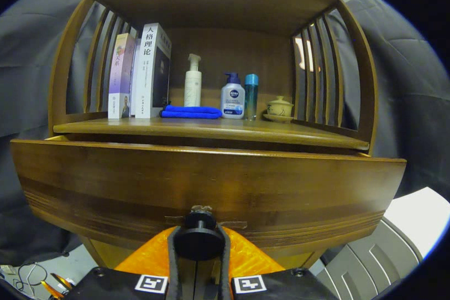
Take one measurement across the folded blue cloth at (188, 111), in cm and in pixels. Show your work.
Real span ≈ 14.0 cm
Endpoints: (161, 111), (221, 112)
Span in pixels = sqrt((221 - 161)^2 + (112 - 111)^2) = 60 px
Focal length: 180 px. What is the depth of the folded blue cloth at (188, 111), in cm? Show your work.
Distance from the camera = focal length * real span / span in pixels = 180 * 14.0 / 60 = 42.0 cm
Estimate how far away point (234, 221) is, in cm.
15.4
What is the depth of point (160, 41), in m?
0.35
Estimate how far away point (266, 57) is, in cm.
50.5
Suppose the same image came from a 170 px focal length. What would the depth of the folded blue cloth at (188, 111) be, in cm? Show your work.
Distance from the camera = focal length * real span / span in pixels = 170 * 14.0 / 60 = 39.7 cm
